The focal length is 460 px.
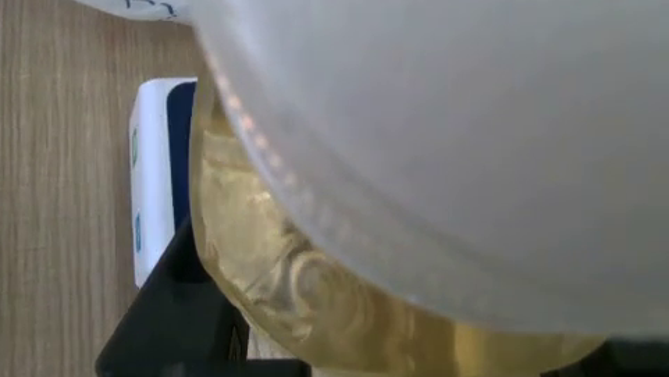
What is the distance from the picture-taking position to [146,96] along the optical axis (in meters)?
0.217

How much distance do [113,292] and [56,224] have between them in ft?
0.150

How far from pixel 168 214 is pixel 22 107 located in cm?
11.8

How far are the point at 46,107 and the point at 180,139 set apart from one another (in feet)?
0.315

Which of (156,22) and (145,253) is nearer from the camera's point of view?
(145,253)

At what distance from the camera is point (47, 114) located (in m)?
0.246

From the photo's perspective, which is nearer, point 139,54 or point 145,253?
point 145,253

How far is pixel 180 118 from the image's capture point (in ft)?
0.704

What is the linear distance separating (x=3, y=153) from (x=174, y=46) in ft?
0.379

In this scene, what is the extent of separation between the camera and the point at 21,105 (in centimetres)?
24.2

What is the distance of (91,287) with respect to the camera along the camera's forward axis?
0.230m

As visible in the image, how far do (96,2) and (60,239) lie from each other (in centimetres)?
12.8

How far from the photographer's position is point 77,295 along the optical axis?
0.743ft

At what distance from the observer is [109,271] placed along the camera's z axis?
0.235 m

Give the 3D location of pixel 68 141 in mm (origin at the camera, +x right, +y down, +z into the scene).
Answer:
(-146, -26, 246)

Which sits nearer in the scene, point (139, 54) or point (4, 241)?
point (4, 241)

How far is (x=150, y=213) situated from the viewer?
7.98 inches

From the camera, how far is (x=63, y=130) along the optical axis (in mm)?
247

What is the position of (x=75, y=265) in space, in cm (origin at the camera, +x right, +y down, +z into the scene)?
(-13.1, 3.8, 23.0)

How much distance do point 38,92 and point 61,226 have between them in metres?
0.078

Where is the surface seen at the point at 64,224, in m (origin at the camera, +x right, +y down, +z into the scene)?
(-0.139, 0.018, 0.234)
